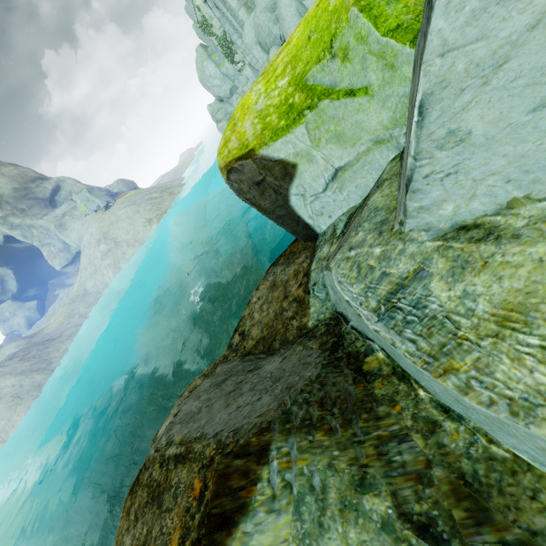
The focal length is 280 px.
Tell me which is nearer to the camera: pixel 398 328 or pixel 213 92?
pixel 398 328

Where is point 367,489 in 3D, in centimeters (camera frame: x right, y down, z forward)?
(37, 86, 111)

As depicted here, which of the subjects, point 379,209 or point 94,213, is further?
point 94,213

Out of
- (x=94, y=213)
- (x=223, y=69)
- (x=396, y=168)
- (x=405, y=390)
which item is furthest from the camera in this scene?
(x=94, y=213)

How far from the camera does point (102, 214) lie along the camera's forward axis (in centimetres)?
4286

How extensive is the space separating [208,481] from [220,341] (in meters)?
19.8

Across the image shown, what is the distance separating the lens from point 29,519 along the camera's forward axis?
19.2 meters

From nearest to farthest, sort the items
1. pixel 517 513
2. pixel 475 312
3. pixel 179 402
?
pixel 517 513 → pixel 475 312 → pixel 179 402

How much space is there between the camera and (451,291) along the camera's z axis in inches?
48.4

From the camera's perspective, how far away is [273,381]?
2.01 metres

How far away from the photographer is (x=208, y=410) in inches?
85.3

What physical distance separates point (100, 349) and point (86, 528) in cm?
1362

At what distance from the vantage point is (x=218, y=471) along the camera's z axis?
145 cm

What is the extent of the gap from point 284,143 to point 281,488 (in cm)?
275

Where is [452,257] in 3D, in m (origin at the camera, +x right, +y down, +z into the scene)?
(0.81, -0.07, 1.27)

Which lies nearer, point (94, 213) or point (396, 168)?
point (396, 168)

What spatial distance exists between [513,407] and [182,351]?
86.2ft

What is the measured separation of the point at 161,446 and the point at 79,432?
26.0 m

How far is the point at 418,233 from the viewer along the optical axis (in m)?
1.47

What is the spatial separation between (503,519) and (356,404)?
0.65 meters

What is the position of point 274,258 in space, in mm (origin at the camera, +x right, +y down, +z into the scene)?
(70, -716, 13882)

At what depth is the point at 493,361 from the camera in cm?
102

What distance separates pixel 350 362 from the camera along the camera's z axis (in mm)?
1744
